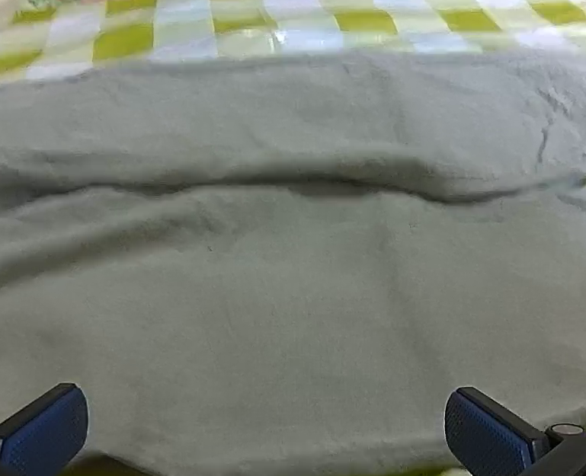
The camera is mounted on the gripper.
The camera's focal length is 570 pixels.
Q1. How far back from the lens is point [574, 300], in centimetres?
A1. 25.1 cm

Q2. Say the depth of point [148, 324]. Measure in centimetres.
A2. 23.3 cm

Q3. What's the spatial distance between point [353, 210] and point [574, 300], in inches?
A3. 4.8 in

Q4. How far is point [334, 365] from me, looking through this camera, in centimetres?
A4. 22.0 cm

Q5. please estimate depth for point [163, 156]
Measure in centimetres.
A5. 30.1 cm

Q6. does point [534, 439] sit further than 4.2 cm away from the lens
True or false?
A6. true

